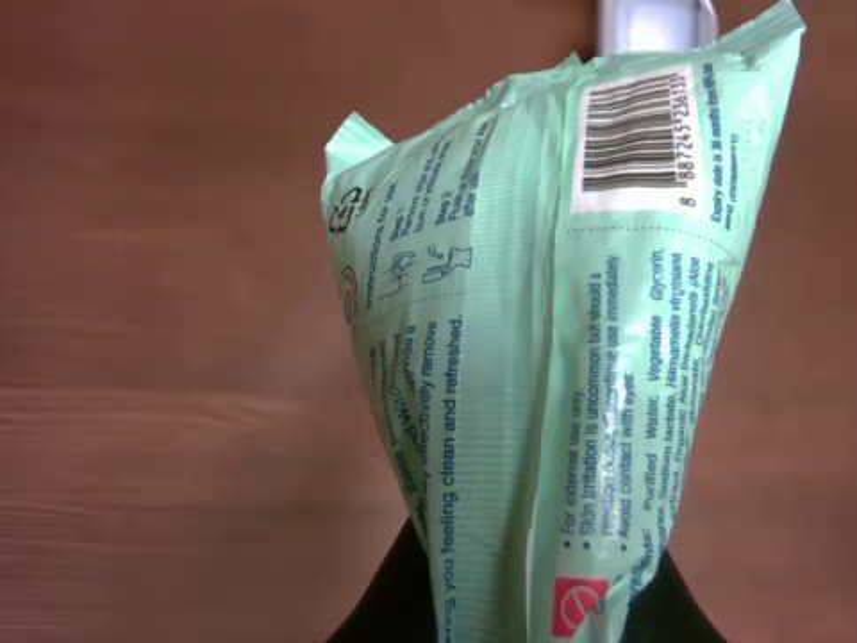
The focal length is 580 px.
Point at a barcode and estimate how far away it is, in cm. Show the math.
Pixel: (638, 154)
Opposite edges: (579, 138), (695, 138)
Size in pixels = 695 - 579 = 116 px
Actual size ~ 1.6 cm
Depth = focal length * actual size / size in pixels = 580 * 1.6 / 116 = 8.0 cm
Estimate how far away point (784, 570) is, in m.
0.44
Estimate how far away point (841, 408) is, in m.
0.49
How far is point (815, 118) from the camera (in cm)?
56.6
